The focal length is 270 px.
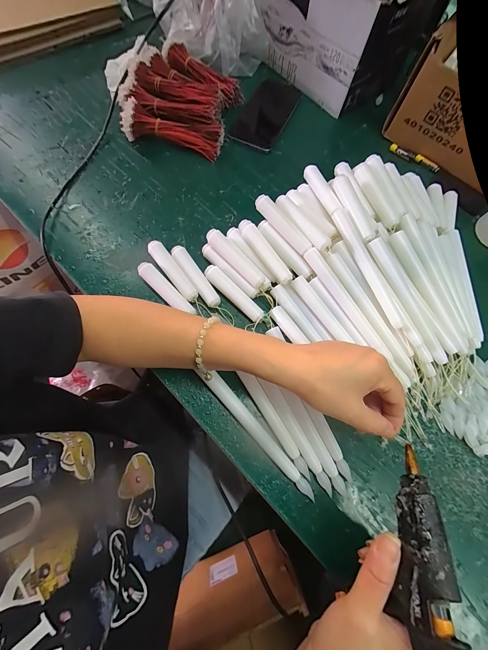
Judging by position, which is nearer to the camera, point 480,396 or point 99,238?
point 480,396

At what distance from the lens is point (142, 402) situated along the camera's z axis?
48.3 centimetres

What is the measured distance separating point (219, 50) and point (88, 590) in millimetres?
666

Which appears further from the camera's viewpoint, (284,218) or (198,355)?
(284,218)

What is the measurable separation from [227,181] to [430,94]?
0.291 metres

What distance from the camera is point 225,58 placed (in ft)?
1.369

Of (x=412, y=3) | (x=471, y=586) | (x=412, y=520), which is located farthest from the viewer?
(x=412, y=3)

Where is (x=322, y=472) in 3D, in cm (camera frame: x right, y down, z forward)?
(7.8, 14.7, 26.8)

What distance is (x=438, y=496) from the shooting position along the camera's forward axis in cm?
27.6

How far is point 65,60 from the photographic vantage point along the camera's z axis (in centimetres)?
46.0

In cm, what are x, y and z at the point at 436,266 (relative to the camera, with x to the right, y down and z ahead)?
(22.5, -6.8, 31.5)

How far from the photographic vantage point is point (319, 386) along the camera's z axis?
8.29 inches

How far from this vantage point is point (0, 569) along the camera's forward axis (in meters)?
0.172

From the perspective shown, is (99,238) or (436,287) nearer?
(436,287)

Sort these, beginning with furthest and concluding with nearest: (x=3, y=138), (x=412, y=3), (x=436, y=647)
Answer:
1. (x=3, y=138)
2. (x=412, y=3)
3. (x=436, y=647)

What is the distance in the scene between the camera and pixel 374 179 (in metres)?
0.328

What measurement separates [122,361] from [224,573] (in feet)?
2.687

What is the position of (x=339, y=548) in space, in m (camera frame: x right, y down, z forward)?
(0.088, 0.207, 0.250)

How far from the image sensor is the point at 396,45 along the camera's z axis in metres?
0.391

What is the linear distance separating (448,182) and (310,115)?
0.792 ft

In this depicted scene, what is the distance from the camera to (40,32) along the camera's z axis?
1.386ft

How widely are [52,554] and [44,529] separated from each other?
0.80 inches

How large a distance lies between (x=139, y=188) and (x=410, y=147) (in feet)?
1.364
